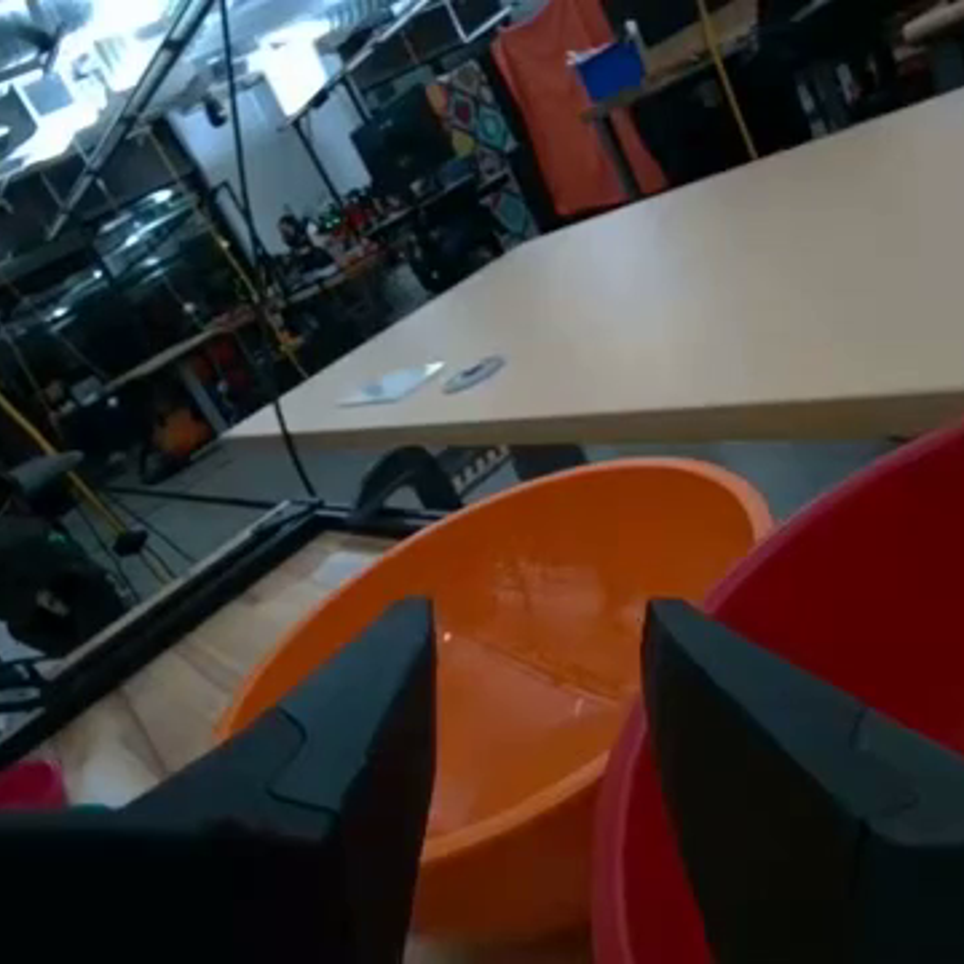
Operator: teleop check: sideways distance from claw to the orange bowl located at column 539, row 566? Give it in inches.
Robot: 1.2 to the right
Operator: Report the distance the orange bowl lies ahead of the fingertips along the gripper's heading. Give it in inches. Just the number.
Robot: 10.6
